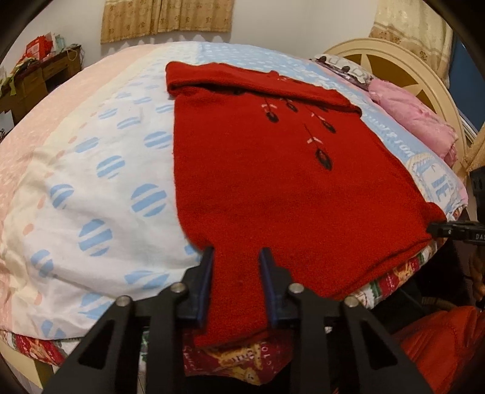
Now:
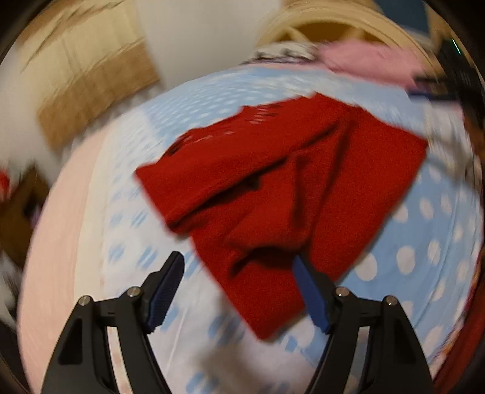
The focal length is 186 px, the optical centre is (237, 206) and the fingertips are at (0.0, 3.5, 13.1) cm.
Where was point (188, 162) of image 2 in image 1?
[207, 68]
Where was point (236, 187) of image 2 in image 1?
[225, 88]
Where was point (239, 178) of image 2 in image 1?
[230, 83]
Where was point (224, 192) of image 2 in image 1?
[215, 85]
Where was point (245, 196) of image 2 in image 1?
[228, 95]
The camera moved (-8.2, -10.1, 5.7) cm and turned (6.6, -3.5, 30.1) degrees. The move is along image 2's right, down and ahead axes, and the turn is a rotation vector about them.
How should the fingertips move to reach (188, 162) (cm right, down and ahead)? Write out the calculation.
In image 1: (207, 68)
Lens distortion: too large to triangulate
Depth ≈ 23.6 cm
Right of the camera ≈ -6.5 cm
Down from the camera ≈ -5.9 cm
Offset = (right, down, depth) - fingertips = (-6.5, -5.9, 23.6) - (0.0, 3.5, 13.1) = (-6.5, -9.4, 10.5) cm
Between the fingers? no
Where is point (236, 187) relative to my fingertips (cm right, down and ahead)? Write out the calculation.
In image 1: (225, 88)
Lens distortion: too large to triangulate
Depth ≈ 20.2 cm
Right of the camera = (x - centre x) × depth / focal length = (236 - 237) × 20.2 / 186 = -0.1 cm
Down from the camera = (y - centre y) × depth / focal length = (187 - 206) × 20.2 / 186 = -2.1 cm
Offset = (right, down, depth) - fingertips = (-0.1, -2.1, 20.2) - (0.0, 3.5, 13.1) = (-0.1, -5.6, 7.1) cm
Between the fingers? no
